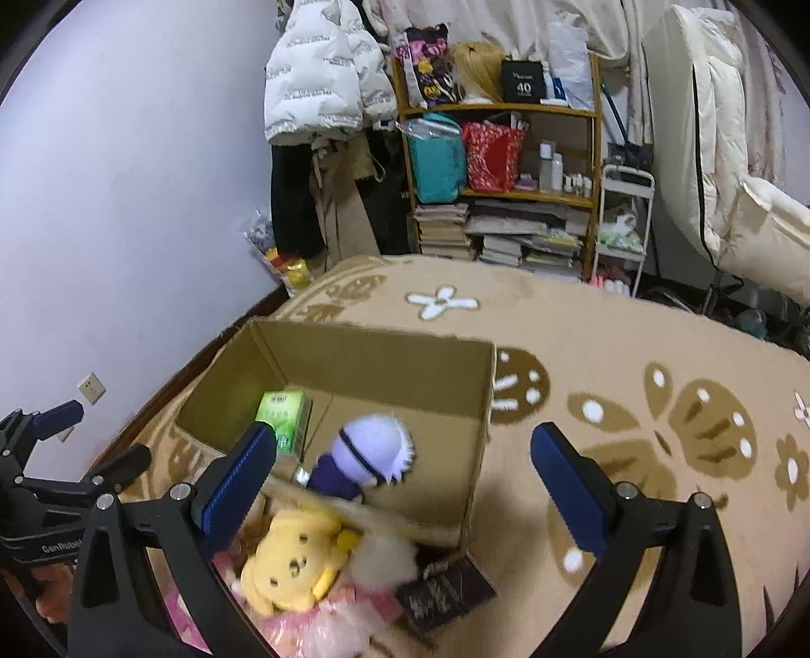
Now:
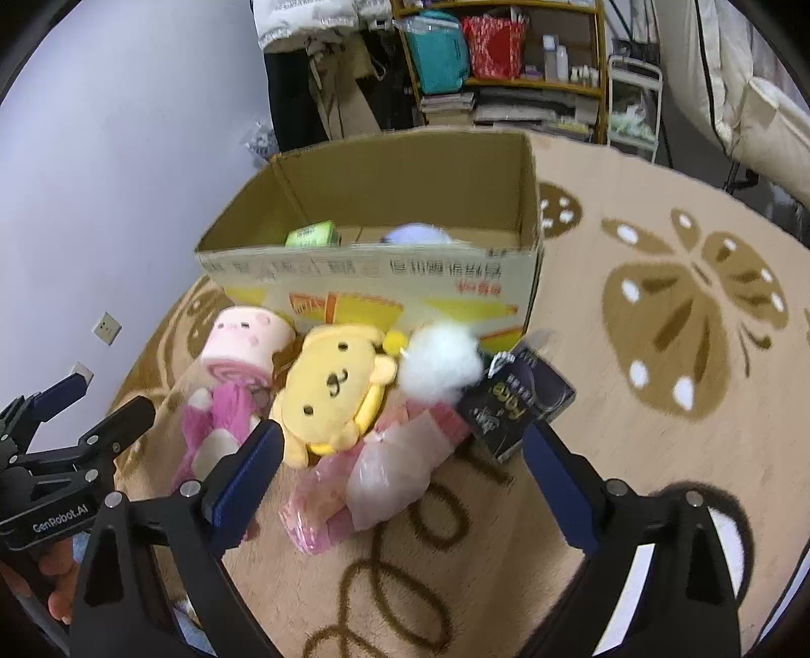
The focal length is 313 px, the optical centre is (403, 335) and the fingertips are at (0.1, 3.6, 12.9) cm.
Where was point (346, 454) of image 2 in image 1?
[304, 615]
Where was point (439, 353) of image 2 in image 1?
[382, 560]
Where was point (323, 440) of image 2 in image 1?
[286, 601]
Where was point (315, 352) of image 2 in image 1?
[280, 537]
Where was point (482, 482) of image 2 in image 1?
[414, 645]
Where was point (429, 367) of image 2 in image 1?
[372, 569]
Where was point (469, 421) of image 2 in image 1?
[404, 606]
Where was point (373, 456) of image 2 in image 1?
[324, 622]
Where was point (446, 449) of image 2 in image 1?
[383, 625]
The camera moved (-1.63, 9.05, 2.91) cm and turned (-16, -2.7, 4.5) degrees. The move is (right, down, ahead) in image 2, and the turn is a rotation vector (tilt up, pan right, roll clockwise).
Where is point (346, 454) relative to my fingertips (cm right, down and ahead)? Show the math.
In image 1: (304, 615)
Lens distortion: too large to triangulate
Depth by eye ≈ 18.0 cm
Right of the camera ≈ -3.5 cm
Down from the camera ≈ 7.3 cm
From the fingertips = (right, down, depth) − fingertips = (-3.5, 7.3, 18.0) − (0.1, 3.6, 12.9) = (-3.6, 3.7, 5.1) cm
Would closing now pinch that exact spot? no
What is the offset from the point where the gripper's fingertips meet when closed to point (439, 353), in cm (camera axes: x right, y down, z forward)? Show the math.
In image 1: (382, 560)
Lens distortion: too large to triangulate
Depth by eye ≈ 18.1 cm
Right of the camera = (x − centre x) × depth ÷ focal length = (439 − 403) × 18.1 ÷ 313 = 2.1 cm
Down from the camera = (y − centre y) × depth ÷ focal length = (353 − 335) × 18.1 ÷ 313 = 1.0 cm
From the fingertips = (right, down, depth) − fingertips = (2.1, 1.0, 18.1) − (0.1, 3.6, 12.9) = (2.0, -2.6, 5.2) cm
Would closing now pinch that exact spot? no
